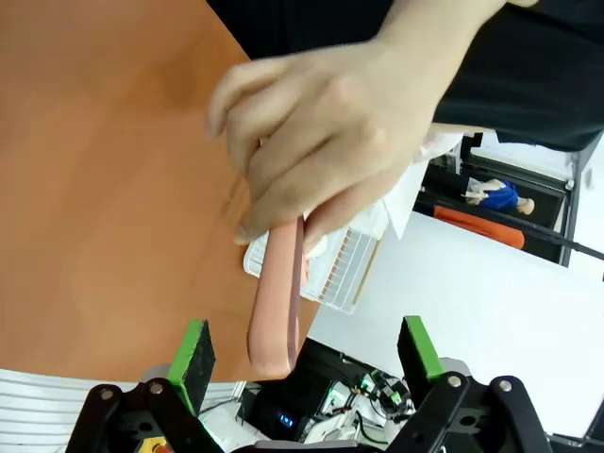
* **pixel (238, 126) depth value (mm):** 212
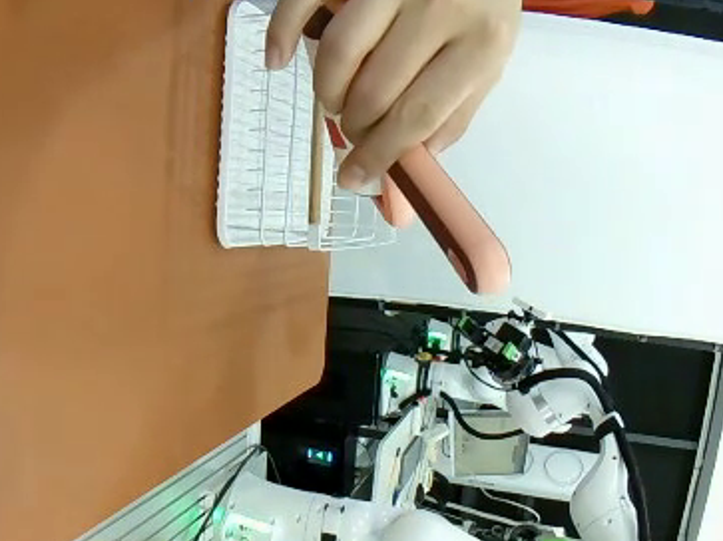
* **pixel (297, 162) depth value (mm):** 1105
